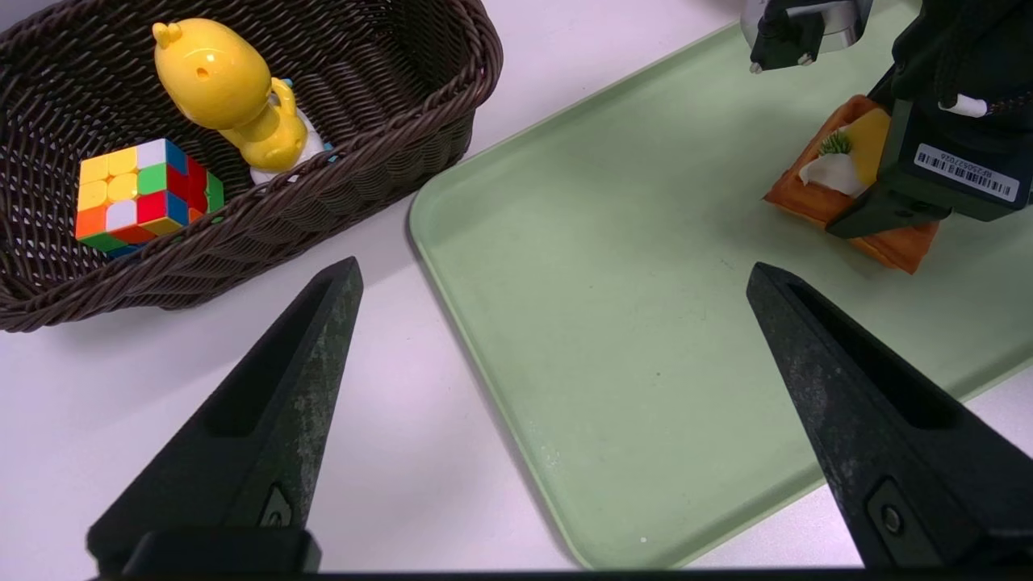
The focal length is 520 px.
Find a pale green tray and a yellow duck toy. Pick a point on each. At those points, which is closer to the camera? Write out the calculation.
Pale green tray: pixel (593, 232), depth ≈ 33.2 cm
Yellow duck toy: pixel (220, 83), depth ≈ 26.0 cm
Comparison: 26.0 < 33.2
Answer: yellow duck toy
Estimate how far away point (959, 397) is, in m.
0.269
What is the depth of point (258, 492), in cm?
6.9
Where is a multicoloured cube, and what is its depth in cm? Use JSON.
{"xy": [148, 190], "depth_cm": 29.9}
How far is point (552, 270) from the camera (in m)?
0.328
